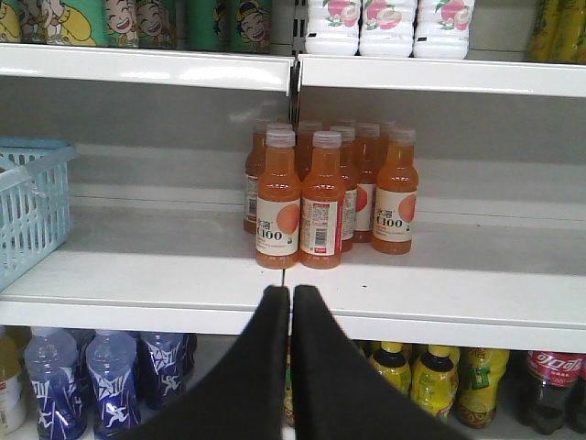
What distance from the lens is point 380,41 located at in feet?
1.732

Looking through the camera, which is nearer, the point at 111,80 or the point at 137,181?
the point at 111,80

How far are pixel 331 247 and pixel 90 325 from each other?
1.082 ft

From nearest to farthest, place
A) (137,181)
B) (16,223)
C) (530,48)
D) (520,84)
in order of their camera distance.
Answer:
1. (520,84)
2. (16,223)
3. (530,48)
4. (137,181)

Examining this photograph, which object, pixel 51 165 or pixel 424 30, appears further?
pixel 51 165

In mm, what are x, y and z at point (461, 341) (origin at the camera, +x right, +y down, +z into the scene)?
(207, 165, 559)

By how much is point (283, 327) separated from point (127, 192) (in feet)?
2.765

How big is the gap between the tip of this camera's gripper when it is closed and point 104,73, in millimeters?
421

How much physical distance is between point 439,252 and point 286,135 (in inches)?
12.85

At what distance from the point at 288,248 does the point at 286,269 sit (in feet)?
0.103

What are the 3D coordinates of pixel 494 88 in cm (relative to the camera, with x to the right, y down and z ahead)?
(20.1, -11.7, 45.3)

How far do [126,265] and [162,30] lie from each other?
0.348 meters

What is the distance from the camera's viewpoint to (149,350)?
0.736m

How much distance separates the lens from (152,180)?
86.7 cm

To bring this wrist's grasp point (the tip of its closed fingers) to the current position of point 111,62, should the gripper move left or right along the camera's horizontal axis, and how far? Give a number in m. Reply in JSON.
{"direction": "left", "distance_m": 0.179}

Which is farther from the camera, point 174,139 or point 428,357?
point 174,139

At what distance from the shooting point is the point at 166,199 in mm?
876

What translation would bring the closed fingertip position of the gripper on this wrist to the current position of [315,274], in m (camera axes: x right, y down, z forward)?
(0.035, 0.068, 0.531)

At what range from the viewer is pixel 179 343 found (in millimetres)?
772

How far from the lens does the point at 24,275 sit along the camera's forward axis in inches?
24.01

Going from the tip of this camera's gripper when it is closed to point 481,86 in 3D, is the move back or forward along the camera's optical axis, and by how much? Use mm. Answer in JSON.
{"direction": "forward", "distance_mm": 337}

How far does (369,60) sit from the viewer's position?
0.452 m

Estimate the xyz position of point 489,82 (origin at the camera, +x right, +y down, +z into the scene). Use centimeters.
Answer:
(19.7, -12.4, 45.6)

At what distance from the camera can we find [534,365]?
75.1 centimetres

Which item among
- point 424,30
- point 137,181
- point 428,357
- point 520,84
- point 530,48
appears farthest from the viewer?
point 137,181

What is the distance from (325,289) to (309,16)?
34.4 cm

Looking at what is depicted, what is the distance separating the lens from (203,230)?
0.786 metres
